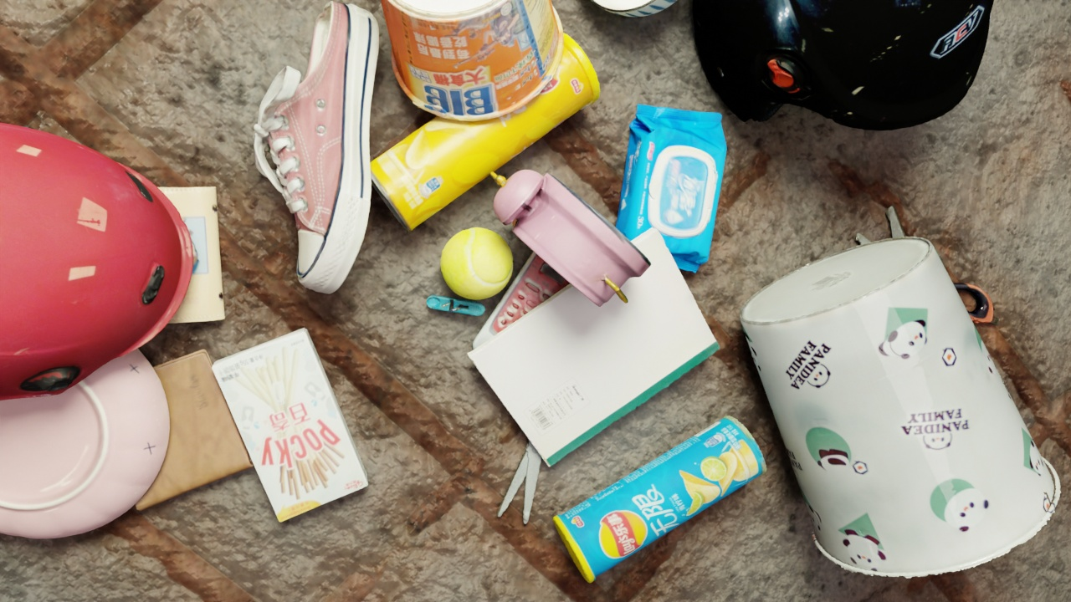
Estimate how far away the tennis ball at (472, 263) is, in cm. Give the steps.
Edges: (476, 226), (476, 300)
True span across the line of sight ~ 6.7 cm
Span in the image = 300 - 226 = 74 px
Focal length ~ 770 px
Depth = focal length * true span / span in the image = 770 * 6.7 / 74 = 69.7 cm
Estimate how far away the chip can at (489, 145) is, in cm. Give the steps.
Edges: (384, 200), (588, 57)
True span across the line of sight ~ 22.0 cm
Span in the image = sqrt((588 - 384)**2 + (200 - 57)**2) = 249 px
Depth = focal length * true span / span in the image = 770 * 22.0 / 249 = 68.0 cm
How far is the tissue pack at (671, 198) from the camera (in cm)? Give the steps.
Edges: (704, 111), (681, 270)
True span across the line of sight ~ 15.4 cm
Span in the image = sqrt((704 - 681)**2 + (270 - 111)**2) = 161 px
Depth = focal length * true span / span in the image = 770 * 15.4 / 161 = 73.7 cm
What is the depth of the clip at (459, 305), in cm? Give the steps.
Edges: (426, 300), (485, 310)
True span across the line of sight ~ 5.6 cm
Span in the image = sqrt((485 - 426)**2 + (310 - 300)**2) = 60 px
Depth = focal length * true span / span in the image = 770 * 5.6 / 60 = 71.9 cm
